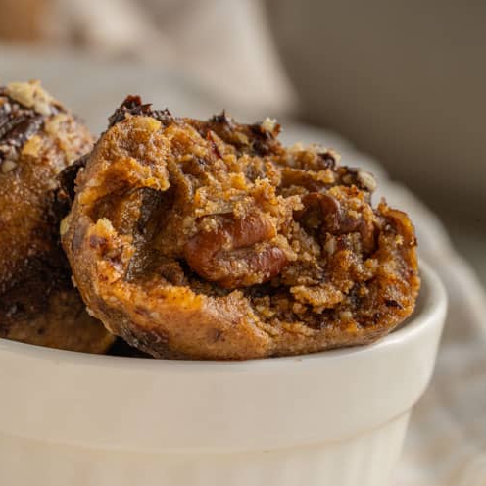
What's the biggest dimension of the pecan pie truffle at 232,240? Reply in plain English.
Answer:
Probably 0.041m.
